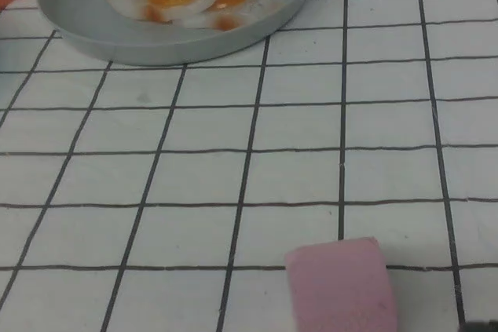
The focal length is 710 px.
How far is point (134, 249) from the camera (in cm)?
32.6
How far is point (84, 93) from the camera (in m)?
0.42
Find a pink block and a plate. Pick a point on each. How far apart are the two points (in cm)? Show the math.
Pink block: at (337, 273), depth ≈ 25.4 cm
Plate: at (117, 39), depth ≈ 46.1 cm
Gap across the image ≈ 18.1 cm
Depth gap = 46.1 - 25.4 = 20.7 cm
Distance = √(gap across the image² + depth gap²) = √(18.1² + 20.7²) = 27.5 cm
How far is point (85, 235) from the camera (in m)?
0.34
